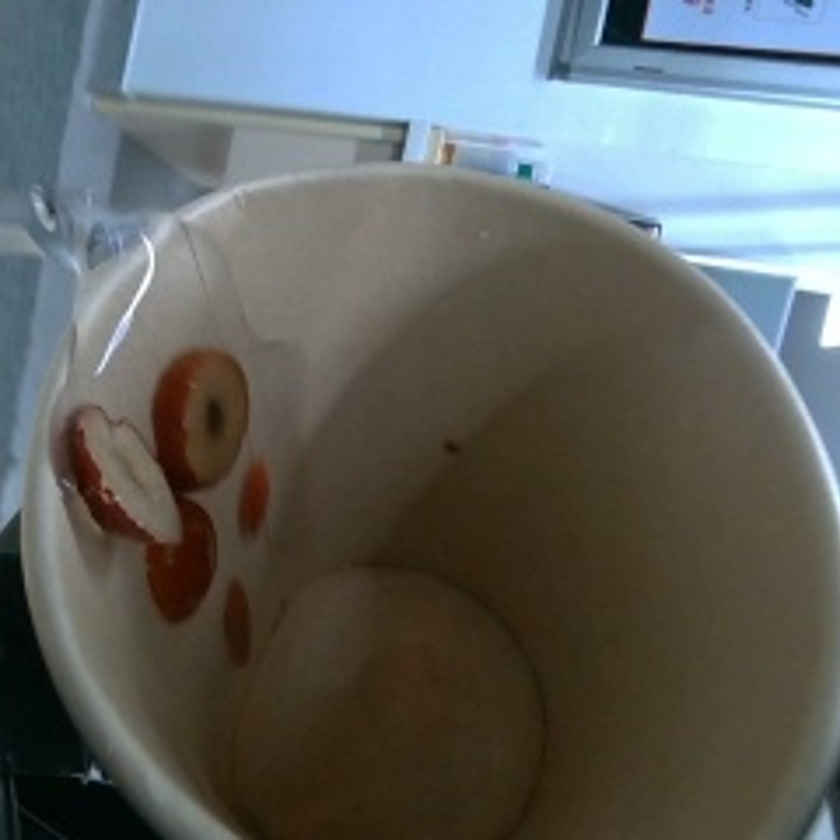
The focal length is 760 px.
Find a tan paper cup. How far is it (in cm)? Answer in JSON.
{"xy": [530, 652], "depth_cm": 14.4}
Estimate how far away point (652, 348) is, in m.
0.091
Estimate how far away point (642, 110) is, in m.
1.311
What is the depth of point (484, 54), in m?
1.362
